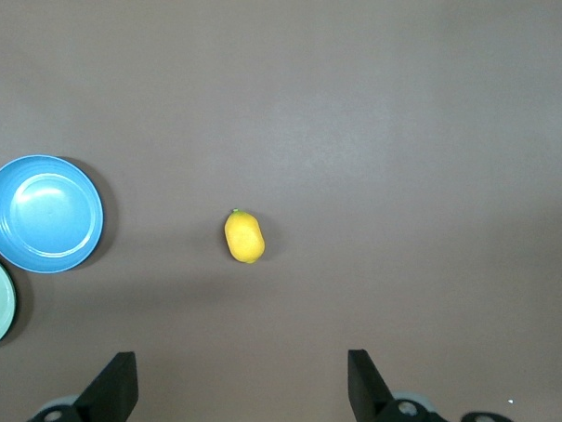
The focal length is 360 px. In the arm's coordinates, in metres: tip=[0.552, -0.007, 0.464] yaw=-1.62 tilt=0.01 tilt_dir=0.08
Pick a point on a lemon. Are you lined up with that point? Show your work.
Lemon: at (244, 239)
Where the gripper would land: (257, 234)
Offset right in the image ≈ -0.021 m
Offset up in the image ≈ -0.007 m
Image right, in the arm's axes = (cos(yaw), sin(yaw)) = (cos(-1.62), sin(-1.62)) = (-0.049, -0.999)
Image up, in the arm's axes = (-sin(yaw), cos(yaw)) = (0.999, -0.049)
Move = offset right × image right + offset up × image up = -0.021 × (-0.049, -0.999) + (-0.007) × (0.999, -0.049) = (-0.006, 0.021) m
Target = tip + move = (0.552, -0.007) + (-0.006, 0.021) = (0.546, 0.014) m
Length of the move = √((-0.006)² + 0.021²) = 0.022 m
Lined up (within 0.02 m)? 0.022 ≥ 0.02, so no
